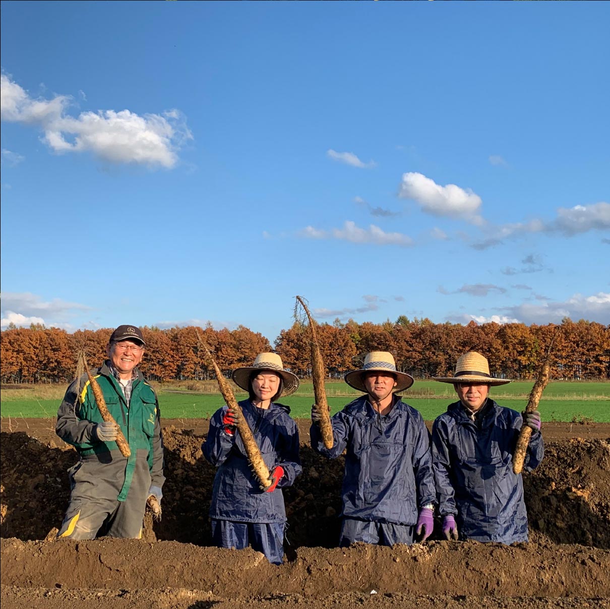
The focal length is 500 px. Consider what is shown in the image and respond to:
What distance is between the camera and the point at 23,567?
3.40 metres

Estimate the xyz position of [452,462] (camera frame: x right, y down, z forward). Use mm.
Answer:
(1155, 1238, 3947)

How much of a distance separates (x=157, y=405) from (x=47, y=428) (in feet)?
32.7

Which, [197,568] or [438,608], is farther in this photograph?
[197,568]

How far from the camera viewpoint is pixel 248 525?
392 centimetres

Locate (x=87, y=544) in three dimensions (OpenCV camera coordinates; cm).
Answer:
(-152, 168, 353)

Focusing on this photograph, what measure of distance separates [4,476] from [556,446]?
8074mm

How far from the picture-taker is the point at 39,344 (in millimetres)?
53844

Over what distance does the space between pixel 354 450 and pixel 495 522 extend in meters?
1.16

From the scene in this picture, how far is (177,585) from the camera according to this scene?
10.8ft

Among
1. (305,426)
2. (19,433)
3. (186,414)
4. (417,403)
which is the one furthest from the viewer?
(417,403)

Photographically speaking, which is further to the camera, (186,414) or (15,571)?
(186,414)

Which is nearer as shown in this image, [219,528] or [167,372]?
[219,528]

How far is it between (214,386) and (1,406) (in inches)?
516

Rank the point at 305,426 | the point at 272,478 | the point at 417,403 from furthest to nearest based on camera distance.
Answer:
1. the point at 417,403
2. the point at 305,426
3. the point at 272,478

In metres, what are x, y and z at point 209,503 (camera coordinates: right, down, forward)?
(-1.25, 2.60, 6.59)

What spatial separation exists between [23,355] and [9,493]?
53342mm

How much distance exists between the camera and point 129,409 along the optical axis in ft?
14.0

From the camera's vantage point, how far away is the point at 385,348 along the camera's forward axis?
43.8m

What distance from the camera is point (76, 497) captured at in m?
4.06

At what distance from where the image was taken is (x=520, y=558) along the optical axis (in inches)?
130

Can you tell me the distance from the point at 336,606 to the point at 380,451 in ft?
4.06

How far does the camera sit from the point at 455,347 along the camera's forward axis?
42.9 meters
